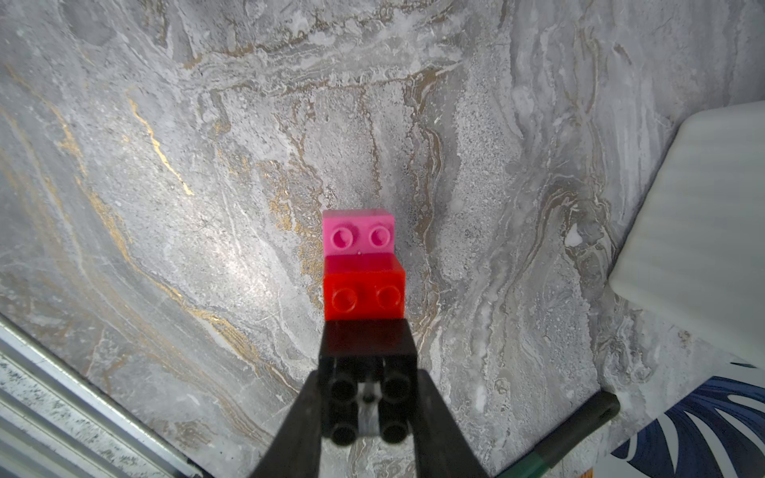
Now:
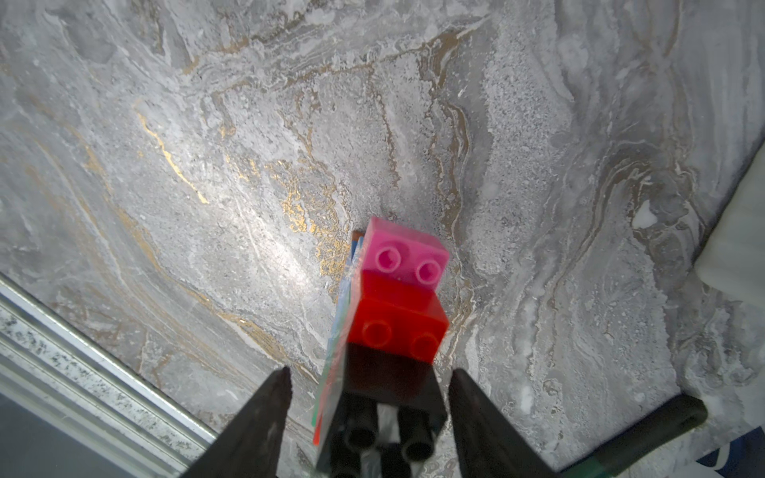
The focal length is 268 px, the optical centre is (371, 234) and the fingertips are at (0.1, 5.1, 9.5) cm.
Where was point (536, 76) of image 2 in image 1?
[495, 115]
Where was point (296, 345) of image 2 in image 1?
[269, 344]
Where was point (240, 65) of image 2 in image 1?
[243, 69]
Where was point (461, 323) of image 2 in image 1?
[428, 325]
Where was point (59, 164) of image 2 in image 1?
[28, 140]
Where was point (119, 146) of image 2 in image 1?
[102, 128]
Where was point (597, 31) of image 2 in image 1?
[540, 86]
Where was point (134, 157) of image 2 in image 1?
[118, 142]
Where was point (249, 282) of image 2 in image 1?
[226, 278]
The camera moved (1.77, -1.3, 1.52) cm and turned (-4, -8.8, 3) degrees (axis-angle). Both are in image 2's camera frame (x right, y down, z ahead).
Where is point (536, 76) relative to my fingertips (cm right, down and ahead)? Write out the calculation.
In image 1: (495, 115)
Lens distortion: small
With the camera's turn undone = (495, 115) rotated by (4, 8.8, -3) degrees = (547, 71)
Parallax in x = 547 - 536 = 11 px
Pixels from centre = 547 - 371 = 176 px
Depth = (focal length * move right - pixels from centre * move ahead) / parallax = (268 * 1.77 - 176 * 1.52) / 11 = (474.36 - 267.52) / 11 = 206.84 / 11 = 18.8 cm
Right of the camera ≈ 11.7 cm
Down from the camera ≈ -10.4 cm
From the fingertips = (right, down, depth) - fingertips = (11.7, -10.4, 18.8) - (0.1, 5.1, 9.5) = (11.6, -15.5, 9.3) cm
Between the fingers? no
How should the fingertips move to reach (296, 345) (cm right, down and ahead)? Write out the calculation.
In image 1: (269, 344)
Lens distortion: small
With the camera's turn undone = (269, 344) rotated by (4, 8.8, -3) degrees = (321, 322)
Parallax in x = 321 - 296 = 25 px
Pixels from centre = 321 - 371 = -50 px
Depth = (focal length * move right - pixels from centre * move ahead) / parallax = (268 * 1.77 - (-50) * 1.52) / 25 = (474.36 - (-76)) / 25 = 550.36 / 25 = 22.0 cm
Right of the camera ≈ -6.1 cm
Down from the camera ≈ 8.5 cm
From the fingertips = (right, down, depth) - fingertips = (-6.1, 8.5, 22.0) - (0.1, 5.1, 9.5) = (-6.2, 3.4, 12.5) cm
Between the fingers? no
